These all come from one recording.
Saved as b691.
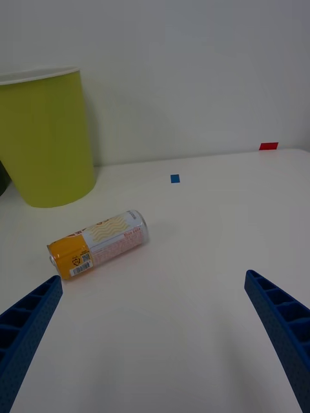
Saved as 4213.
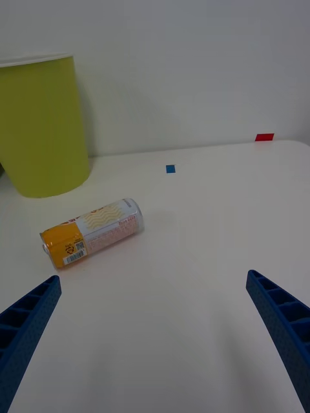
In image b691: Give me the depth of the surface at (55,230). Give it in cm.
43.6 cm, roughly.
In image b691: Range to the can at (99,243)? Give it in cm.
Depth: 33.4 cm.
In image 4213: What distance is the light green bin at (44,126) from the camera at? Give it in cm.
41.1 cm.
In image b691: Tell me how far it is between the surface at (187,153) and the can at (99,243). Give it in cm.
It comes to 38.9 cm.
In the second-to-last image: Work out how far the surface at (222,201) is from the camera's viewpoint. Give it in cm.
46.5 cm, roughly.
